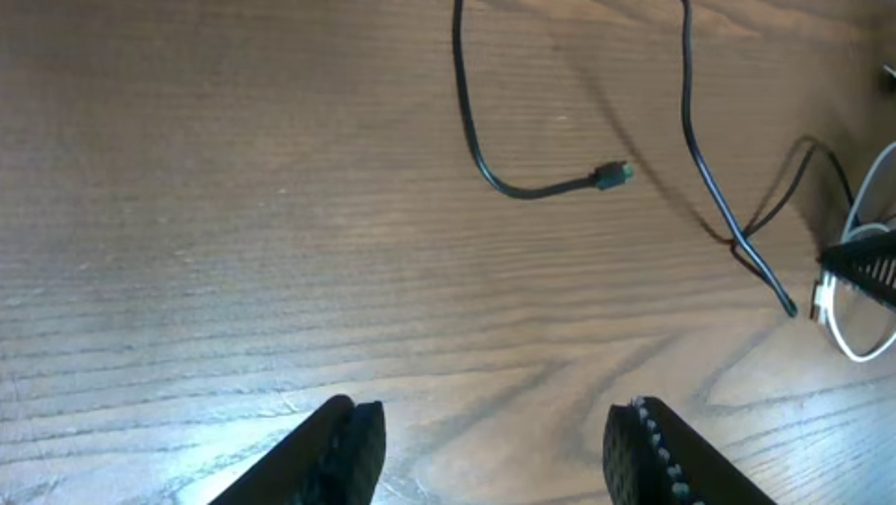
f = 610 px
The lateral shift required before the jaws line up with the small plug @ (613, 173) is 0.064 metres to the right.
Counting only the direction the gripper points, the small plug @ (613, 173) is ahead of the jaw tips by 0.235 metres.
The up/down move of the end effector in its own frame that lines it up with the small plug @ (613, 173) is 0.050 metres down.
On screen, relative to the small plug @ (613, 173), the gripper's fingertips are lower.
